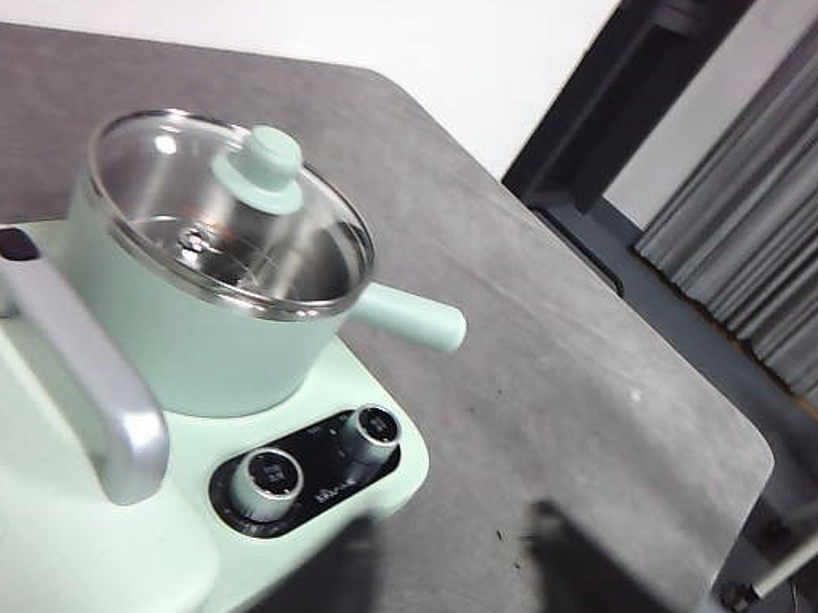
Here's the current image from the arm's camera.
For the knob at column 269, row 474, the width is 3.2 cm.
